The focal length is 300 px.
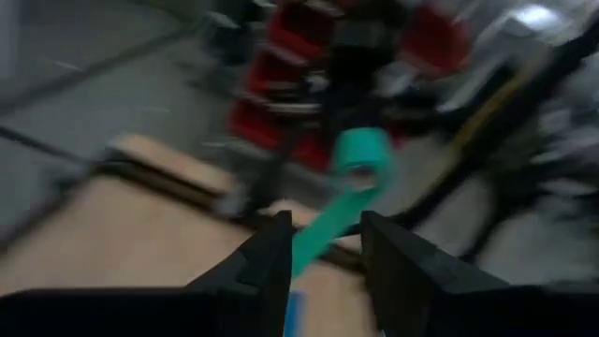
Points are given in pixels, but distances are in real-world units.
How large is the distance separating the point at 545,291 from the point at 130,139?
937mm

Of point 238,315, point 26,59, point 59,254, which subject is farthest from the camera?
point 26,59

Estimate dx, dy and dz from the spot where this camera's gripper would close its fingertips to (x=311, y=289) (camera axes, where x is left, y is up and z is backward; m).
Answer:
(-0.014, -0.269, -0.624)

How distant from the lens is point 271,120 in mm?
2135

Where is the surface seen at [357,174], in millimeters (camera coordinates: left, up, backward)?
(-54, -3, -290)

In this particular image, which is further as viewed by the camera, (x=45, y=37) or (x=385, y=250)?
(x=45, y=37)

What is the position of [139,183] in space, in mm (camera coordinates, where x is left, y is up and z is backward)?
(386, -29, -720)

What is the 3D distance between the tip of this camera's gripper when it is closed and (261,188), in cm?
61.4

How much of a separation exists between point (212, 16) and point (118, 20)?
1.111 meters

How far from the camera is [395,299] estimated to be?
79 mm

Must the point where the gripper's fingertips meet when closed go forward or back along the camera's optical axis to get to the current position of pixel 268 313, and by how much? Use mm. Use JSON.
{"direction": "back", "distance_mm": 47}

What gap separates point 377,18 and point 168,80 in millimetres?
2808

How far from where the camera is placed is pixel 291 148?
2.301 ft

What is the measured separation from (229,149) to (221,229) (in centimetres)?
157.8

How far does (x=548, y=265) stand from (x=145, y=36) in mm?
5327

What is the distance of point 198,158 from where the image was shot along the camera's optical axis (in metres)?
2.059

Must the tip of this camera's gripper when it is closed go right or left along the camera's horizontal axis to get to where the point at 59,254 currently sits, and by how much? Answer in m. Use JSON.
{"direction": "left", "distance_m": 0.432}

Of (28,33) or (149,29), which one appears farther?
(149,29)

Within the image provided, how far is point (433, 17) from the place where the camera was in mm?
1948

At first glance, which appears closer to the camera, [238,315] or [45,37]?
[238,315]

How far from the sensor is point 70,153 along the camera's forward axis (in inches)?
64.13

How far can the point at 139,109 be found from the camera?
7.248 feet

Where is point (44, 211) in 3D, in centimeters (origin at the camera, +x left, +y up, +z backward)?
(47.9, -7.5, -55.8)

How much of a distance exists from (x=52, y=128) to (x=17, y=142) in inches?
8.01

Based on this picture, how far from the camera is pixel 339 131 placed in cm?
31.9

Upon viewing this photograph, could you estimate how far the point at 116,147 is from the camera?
75.1cm

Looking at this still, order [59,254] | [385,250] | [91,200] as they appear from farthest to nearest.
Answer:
[91,200] → [59,254] → [385,250]
